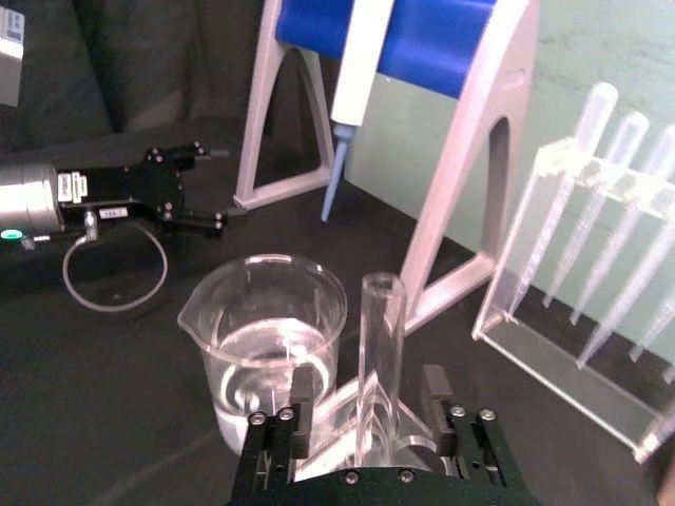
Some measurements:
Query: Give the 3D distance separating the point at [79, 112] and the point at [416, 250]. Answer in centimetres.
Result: about 61.3cm
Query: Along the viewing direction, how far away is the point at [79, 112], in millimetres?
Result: about 660mm
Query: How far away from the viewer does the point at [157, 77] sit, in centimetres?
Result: about 71.3cm
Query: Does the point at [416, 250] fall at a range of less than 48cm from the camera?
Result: yes
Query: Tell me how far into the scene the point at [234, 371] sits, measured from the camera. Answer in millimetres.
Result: about 221mm
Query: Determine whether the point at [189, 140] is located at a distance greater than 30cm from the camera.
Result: yes
